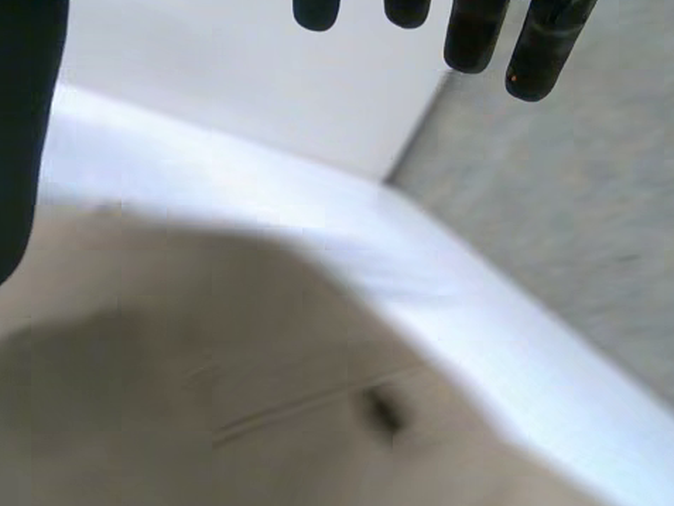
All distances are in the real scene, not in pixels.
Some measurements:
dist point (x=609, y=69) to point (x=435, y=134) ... 9.9 inches
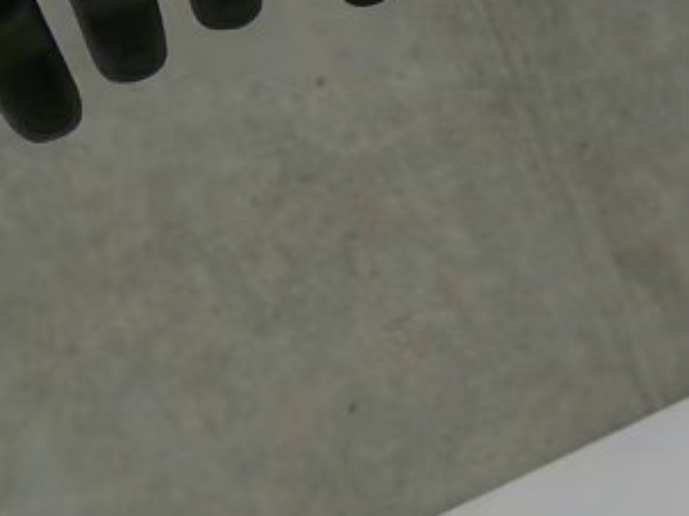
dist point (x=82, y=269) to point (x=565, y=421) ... 14.2 inches
